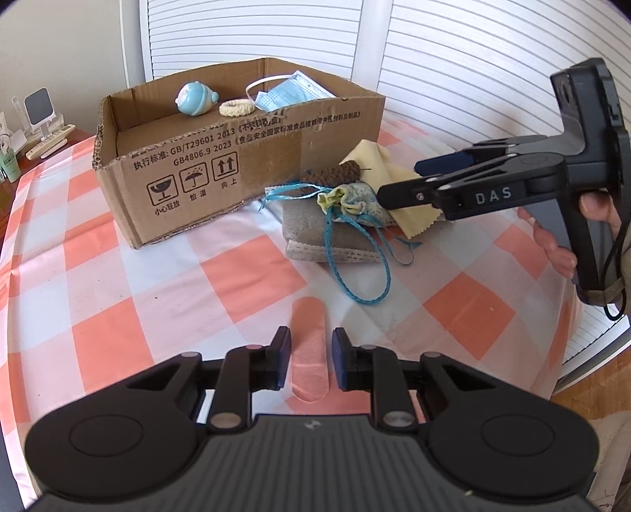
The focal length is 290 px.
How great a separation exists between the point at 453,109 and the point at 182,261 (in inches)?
18.20

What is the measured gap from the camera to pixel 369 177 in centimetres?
21.8

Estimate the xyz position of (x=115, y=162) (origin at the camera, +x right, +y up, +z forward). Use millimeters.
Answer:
(-119, 62, 141)

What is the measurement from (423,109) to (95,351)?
541 millimetres

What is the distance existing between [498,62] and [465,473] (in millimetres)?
505

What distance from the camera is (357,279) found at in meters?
0.20

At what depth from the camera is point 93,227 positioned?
0.21 metres

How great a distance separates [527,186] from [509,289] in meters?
0.11

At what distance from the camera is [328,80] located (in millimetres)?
292

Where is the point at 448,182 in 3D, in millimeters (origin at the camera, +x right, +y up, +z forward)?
(78, 47, 151)

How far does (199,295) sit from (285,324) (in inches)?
2.38

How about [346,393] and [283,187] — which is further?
[283,187]

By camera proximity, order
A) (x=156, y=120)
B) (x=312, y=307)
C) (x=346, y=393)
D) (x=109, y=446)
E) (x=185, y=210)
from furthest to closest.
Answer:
(x=156, y=120) → (x=185, y=210) → (x=312, y=307) → (x=346, y=393) → (x=109, y=446)

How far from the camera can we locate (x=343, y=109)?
0.22 meters

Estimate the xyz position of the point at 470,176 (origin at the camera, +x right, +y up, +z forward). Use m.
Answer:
(0.090, 0.050, 0.143)

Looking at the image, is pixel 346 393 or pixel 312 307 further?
pixel 312 307

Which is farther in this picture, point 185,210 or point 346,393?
point 185,210

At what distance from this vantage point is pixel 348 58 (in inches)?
18.02

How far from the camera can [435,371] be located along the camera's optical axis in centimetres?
8.1

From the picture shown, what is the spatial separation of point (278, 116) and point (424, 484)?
0.22m

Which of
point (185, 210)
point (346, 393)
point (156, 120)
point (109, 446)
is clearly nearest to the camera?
point (109, 446)

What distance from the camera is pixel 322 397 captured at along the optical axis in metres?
0.14

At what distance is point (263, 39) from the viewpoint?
499 millimetres
